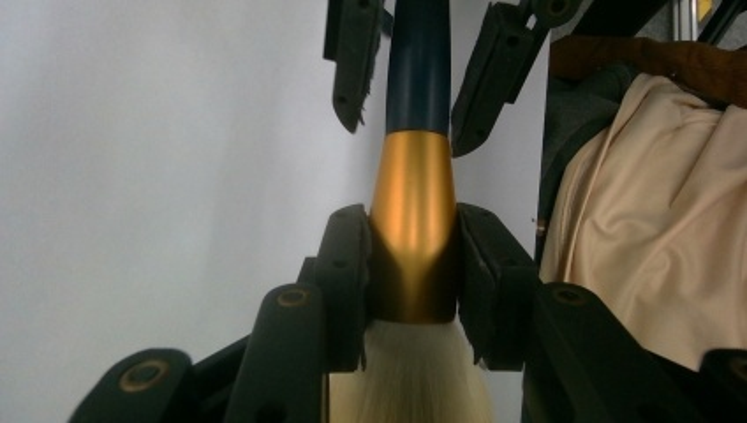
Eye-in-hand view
The width of the gold ferrule is 18 mm.
The overall length of the gold ferrule works out to 39 mm.
From the viewpoint of this photo, the gold ferrule is 79 mm away.
